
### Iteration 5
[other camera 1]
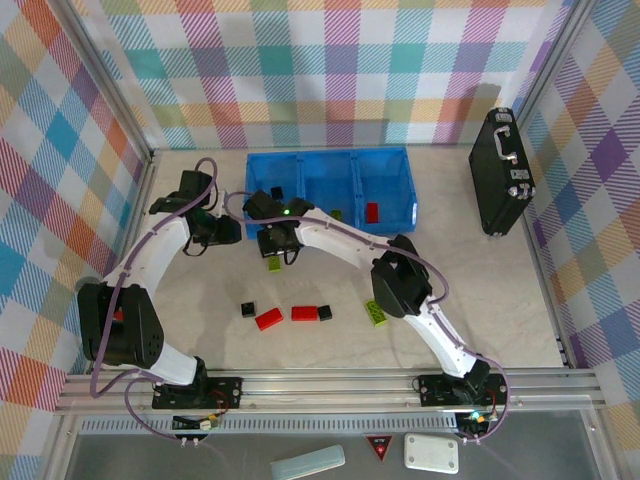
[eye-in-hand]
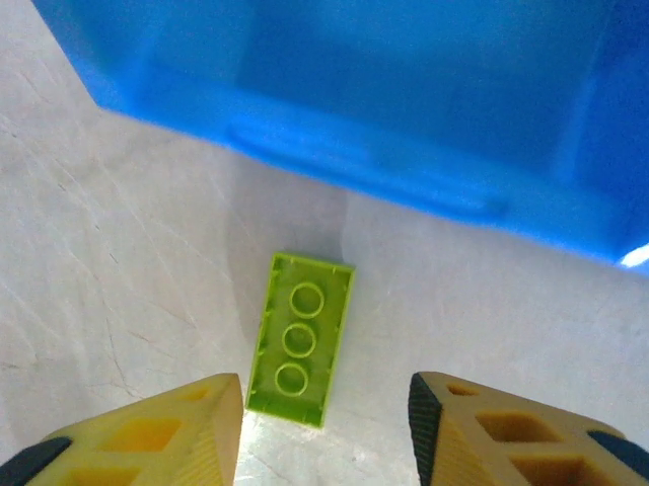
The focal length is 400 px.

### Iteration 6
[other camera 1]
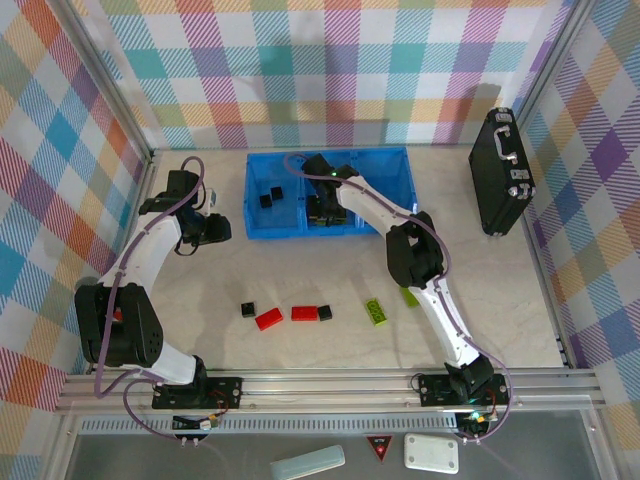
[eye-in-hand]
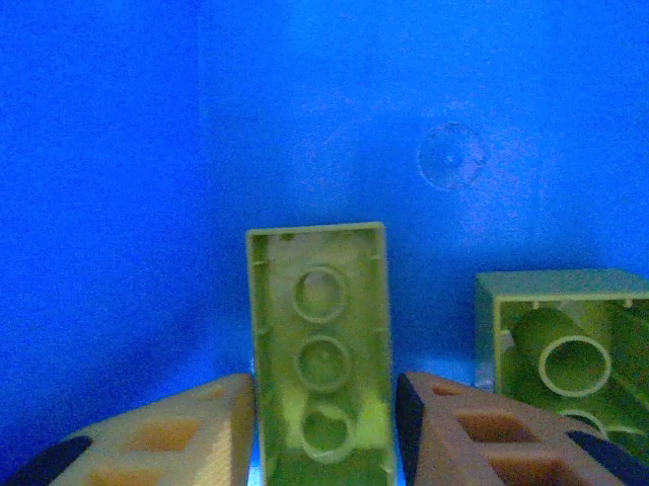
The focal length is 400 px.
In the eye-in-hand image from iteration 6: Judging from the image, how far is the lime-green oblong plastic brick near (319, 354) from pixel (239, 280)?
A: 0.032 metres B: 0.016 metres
A: 0.032 metres
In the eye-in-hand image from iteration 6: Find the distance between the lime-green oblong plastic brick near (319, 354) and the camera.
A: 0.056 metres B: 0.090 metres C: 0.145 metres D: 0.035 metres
B: 0.090 metres
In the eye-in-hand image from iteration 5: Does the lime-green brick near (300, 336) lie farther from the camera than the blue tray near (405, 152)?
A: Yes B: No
A: Yes
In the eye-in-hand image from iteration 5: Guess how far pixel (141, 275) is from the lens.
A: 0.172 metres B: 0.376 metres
A: 0.172 metres
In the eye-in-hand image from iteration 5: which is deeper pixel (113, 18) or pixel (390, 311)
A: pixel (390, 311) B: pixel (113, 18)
A: pixel (390, 311)
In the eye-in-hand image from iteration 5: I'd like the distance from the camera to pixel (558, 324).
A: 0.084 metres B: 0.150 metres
B: 0.150 metres
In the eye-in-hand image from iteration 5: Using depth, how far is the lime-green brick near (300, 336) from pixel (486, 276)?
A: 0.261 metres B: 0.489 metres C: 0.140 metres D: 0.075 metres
D: 0.075 metres
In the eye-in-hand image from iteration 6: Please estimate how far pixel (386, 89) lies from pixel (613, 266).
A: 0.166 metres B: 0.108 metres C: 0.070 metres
C: 0.070 metres
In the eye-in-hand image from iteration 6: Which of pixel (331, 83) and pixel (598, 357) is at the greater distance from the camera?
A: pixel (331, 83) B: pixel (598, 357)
A: pixel (331, 83)
